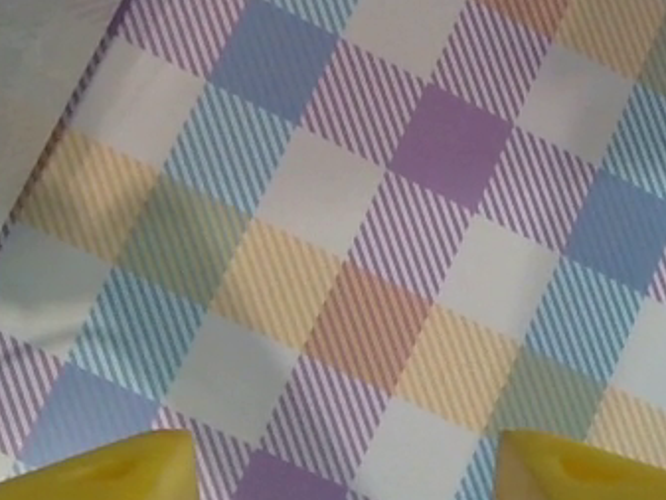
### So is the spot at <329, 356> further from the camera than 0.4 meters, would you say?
Yes.

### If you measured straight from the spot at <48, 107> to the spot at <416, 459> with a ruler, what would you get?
Around 42 centimeters.

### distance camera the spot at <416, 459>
Around 69 centimeters.

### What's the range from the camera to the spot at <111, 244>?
Around 66 centimeters.

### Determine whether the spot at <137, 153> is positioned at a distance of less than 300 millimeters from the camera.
No.

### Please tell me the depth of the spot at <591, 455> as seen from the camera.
Around 8 centimeters.

